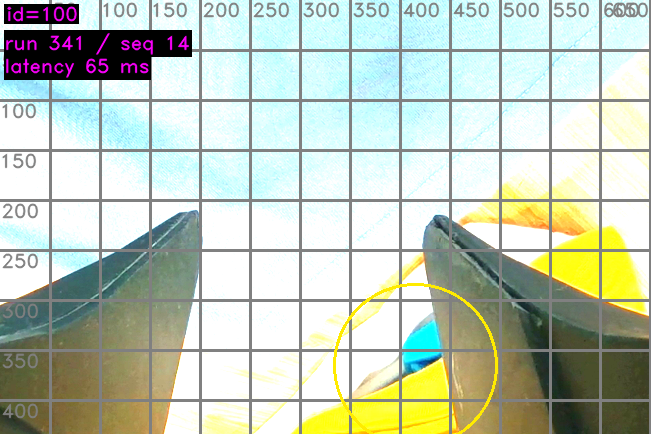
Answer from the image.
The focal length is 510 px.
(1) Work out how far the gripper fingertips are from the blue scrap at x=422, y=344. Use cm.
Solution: 10.0 centimetres
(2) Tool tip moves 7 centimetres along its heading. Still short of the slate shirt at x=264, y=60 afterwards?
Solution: nope
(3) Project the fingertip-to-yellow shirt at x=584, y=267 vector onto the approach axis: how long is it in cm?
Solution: 0.8 centimetres
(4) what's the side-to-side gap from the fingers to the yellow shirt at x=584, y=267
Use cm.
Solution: right: 10.2 centimetres
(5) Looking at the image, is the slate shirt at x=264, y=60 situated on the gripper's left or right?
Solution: left
